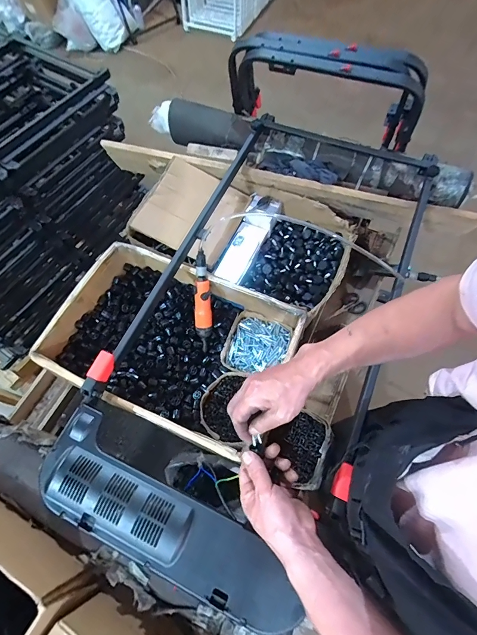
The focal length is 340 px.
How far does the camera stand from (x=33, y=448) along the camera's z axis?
2.125ft

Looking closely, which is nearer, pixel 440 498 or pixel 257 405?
pixel 440 498

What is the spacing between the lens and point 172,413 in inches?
29.82

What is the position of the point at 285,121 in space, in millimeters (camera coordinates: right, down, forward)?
(291, -1206, 2077)

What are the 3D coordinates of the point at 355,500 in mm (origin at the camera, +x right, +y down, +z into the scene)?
(164, 257, 475)

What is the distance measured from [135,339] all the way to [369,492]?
2.051 feet

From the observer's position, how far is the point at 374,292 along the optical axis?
1008 millimetres

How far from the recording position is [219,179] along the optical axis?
39.05 inches

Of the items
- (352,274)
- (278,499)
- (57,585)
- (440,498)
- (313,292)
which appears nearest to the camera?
(440,498)

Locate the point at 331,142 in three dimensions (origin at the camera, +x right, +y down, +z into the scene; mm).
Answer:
(256, -479, 927)

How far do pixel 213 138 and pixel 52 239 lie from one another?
2.673 feet

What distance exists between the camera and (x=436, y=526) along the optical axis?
30.9 centimetres

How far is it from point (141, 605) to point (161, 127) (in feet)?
4.188

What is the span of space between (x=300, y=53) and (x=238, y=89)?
0.250 m

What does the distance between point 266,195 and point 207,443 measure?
0.720 m

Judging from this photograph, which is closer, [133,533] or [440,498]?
[440,498]

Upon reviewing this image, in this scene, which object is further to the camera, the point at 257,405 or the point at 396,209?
the point at 396,209

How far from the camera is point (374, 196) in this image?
0.890 meters

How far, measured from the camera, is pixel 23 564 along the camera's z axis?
1.691 ft

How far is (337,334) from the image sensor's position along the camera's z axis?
1.640ft

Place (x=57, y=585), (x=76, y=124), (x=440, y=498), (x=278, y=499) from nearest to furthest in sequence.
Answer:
1. (x=440, y=498)
2. (x=278, y=499)
3. (x=57, y=585)
4. (x=76, y=124)

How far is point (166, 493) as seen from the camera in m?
0.552

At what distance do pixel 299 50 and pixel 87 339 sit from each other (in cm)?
92.3
